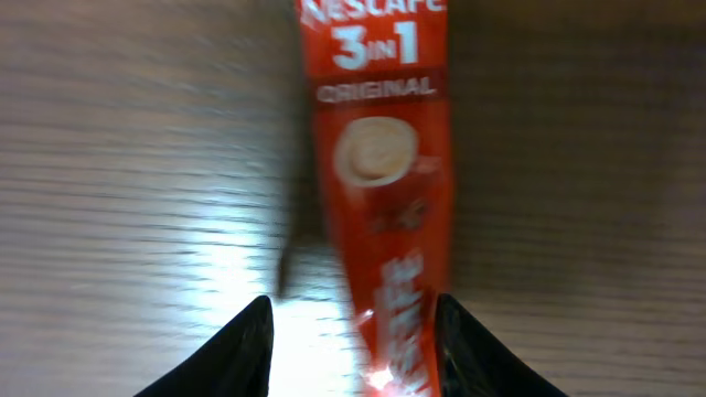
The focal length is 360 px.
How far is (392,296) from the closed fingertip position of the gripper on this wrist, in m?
0.020

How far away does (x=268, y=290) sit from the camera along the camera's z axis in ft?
0.331

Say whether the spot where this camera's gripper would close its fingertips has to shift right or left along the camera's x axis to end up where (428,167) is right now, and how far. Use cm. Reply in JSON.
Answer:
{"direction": "right", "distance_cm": 1.8}

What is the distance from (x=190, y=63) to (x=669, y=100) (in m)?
0.117

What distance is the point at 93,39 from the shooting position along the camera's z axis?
0.083 meters

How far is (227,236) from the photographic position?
0.097 meters

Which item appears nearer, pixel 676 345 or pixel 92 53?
pixel 92 53

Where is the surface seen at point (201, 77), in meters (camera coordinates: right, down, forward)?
(-0.036, -0.029, 0.086)

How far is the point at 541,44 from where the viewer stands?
84 mm

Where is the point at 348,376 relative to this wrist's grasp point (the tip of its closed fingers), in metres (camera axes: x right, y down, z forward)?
(0.000, 0.020, 0.014)

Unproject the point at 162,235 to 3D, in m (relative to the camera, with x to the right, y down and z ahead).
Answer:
(-0.051, 0.010, 0.096)

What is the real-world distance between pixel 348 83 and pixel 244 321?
0.055 m

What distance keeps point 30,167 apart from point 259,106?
2.44 inches

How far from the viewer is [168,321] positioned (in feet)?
0.340

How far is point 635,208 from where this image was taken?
0.095m

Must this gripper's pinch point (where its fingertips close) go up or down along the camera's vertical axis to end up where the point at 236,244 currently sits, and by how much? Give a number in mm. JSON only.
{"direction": "up", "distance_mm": 22}

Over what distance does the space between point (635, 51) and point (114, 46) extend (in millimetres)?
124

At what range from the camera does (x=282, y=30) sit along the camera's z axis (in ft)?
0.272

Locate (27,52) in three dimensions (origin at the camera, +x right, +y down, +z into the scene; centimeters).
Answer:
(-7.6, -3.4, 8.4)

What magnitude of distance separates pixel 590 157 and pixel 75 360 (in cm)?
15.7

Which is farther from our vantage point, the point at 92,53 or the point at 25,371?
the point at 25,371

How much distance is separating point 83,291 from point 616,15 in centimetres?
15.5

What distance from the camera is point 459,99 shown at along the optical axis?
0.087 m

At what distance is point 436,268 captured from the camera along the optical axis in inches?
3.36

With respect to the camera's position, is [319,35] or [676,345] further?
[676,345]
